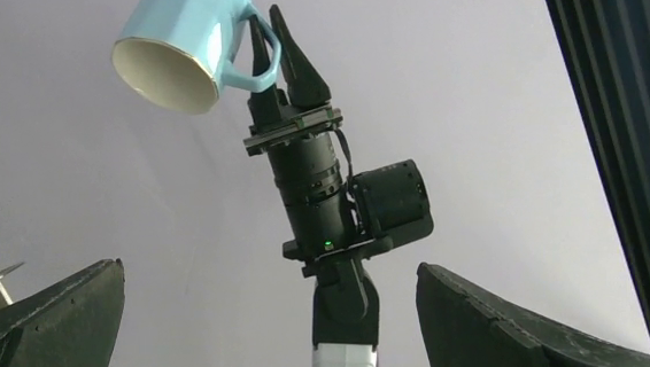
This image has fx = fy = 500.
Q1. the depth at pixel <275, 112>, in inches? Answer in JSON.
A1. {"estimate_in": 15.0}

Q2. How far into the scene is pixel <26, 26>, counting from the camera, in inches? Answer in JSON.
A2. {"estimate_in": 24.7}

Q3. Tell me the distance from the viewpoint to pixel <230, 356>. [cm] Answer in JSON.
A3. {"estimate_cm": 74.3}

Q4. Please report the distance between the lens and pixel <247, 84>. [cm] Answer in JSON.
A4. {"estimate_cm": 36.2}

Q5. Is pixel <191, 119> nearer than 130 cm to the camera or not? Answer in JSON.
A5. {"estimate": true}

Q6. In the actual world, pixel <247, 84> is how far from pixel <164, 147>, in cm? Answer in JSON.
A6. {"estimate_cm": 35.4}

